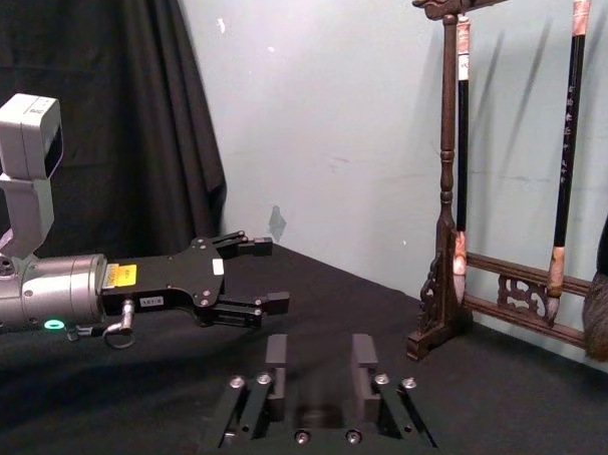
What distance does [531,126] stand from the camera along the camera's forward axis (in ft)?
1.215

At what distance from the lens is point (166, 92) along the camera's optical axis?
0.881m

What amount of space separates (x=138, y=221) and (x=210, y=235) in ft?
0.540

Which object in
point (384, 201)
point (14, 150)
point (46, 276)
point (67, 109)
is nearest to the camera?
point (14, 150)

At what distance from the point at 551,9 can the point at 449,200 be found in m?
0.183

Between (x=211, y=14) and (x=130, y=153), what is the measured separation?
348 millimetres

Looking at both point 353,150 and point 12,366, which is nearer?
point 12,366

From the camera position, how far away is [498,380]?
0.365 m

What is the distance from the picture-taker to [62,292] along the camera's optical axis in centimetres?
29.0

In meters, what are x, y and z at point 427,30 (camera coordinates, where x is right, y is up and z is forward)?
(0.141, 0.224, 0.444)

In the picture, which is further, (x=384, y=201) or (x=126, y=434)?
(x=384, y=201)

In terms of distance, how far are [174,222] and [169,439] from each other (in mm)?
656

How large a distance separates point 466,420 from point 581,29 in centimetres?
30.3

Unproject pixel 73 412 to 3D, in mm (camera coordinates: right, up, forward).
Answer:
(-210, -169, 357)

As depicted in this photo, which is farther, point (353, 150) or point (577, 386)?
point (353, 150)

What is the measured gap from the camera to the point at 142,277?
0.318 meters

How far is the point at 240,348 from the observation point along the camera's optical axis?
1.465ft

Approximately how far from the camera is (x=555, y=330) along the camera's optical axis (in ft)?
1.085

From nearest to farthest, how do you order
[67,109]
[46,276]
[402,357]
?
1. [46,276]
2. [402,357]
3. [67,109]

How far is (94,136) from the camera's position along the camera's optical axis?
32.31 inches

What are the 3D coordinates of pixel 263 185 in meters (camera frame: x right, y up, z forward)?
(-0.083, 0.085, 0.805)

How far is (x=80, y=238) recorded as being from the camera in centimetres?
82.3

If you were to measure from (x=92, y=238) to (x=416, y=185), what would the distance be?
68.8cm
